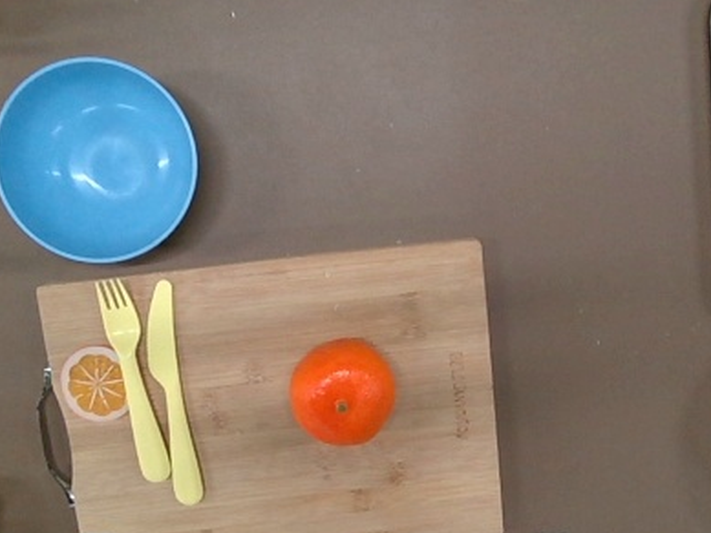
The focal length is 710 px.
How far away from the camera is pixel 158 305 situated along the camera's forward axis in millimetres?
521

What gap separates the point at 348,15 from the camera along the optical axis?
516 millimetres

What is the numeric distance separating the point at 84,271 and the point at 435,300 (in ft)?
0.86

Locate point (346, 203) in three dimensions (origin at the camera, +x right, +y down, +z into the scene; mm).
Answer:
(-7, -47, 532)

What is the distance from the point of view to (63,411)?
1.743 feet

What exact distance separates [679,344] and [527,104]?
0.731ft

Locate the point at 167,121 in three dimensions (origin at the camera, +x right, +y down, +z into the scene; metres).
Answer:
(-0.130, -0.101, 0.496)

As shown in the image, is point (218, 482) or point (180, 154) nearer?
point (180, 154)

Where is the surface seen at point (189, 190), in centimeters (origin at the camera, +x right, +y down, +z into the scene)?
(-11.3, -5.2, 48.7)

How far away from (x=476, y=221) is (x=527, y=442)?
18.1 cm

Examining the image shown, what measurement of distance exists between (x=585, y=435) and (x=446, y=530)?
133 mm

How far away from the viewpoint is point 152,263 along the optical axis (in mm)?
534

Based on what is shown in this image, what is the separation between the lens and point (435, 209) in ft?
1.75

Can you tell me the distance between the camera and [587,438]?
1.826 feet

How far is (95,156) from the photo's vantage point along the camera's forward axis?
51.2cm

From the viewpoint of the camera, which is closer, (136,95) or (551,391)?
(136,95)

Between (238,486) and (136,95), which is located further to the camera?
(238,486)

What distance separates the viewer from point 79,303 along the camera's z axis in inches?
20.60

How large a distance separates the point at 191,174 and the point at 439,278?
192 millimetres

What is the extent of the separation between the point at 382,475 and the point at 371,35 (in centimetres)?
33.0

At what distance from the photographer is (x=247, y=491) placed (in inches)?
21.37
